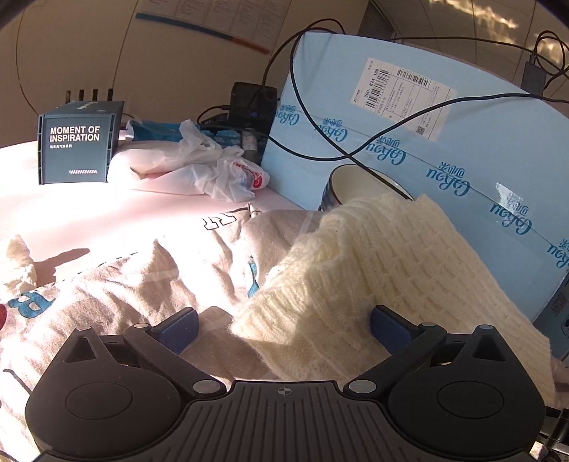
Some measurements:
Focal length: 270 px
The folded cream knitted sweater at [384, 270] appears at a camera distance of 14.4 centimeters.
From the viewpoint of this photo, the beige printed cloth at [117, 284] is 12.7 centimeters away.
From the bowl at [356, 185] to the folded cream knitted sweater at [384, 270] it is 14.4 centimeters.
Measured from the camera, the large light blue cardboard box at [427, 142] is 25.7 centimeters away.
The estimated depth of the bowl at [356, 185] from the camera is 26.5 centimeters.
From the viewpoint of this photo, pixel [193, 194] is 32.0 centimeters away.
